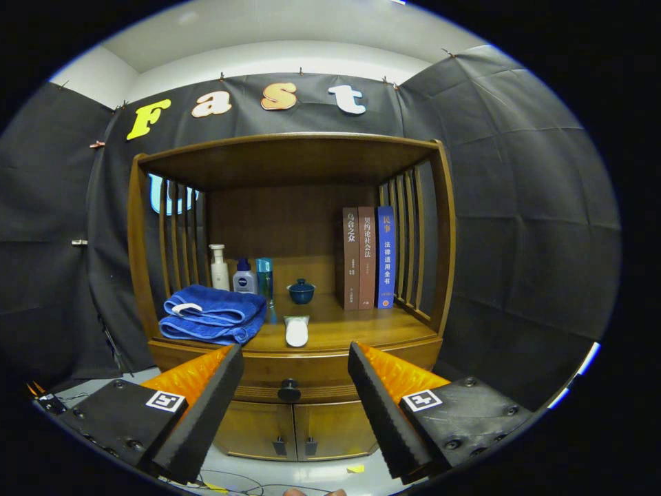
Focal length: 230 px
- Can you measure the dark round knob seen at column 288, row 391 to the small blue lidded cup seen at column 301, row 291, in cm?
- 28.7 cm
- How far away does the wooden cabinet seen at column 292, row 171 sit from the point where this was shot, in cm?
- 48.2 cm
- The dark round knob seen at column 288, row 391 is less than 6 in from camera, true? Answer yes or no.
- no
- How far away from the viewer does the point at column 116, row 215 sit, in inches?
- 29.6 in
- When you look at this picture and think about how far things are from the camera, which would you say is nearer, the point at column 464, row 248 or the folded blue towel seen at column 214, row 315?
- the folded blue towel seen at column 214, row 315
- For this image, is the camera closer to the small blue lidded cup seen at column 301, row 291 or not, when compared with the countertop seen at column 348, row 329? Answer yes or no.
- no
